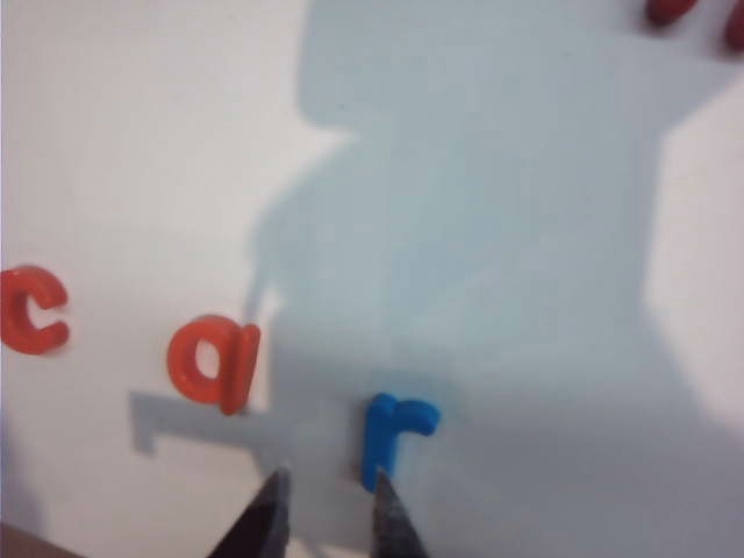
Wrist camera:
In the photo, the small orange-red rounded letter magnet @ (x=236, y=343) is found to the left of the gripper.
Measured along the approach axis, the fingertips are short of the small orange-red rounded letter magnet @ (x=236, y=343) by 3.9cm.
